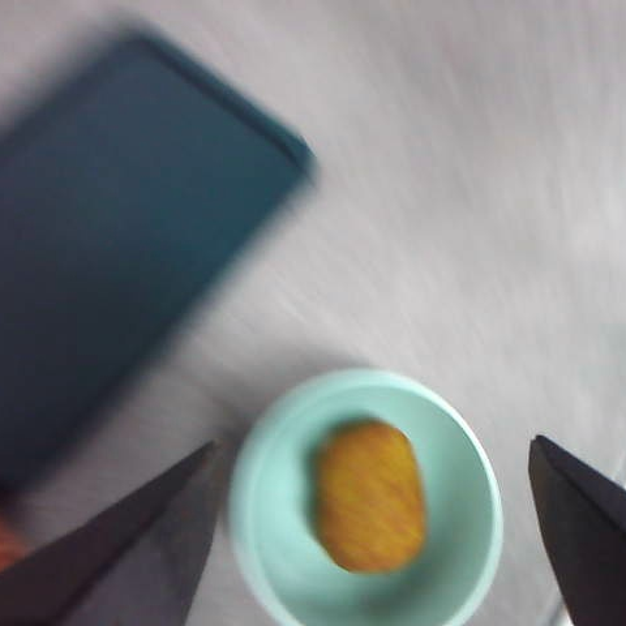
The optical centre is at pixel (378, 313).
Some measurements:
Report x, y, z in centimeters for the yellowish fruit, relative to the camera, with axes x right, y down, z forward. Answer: -0.4, 8.7, 28.1
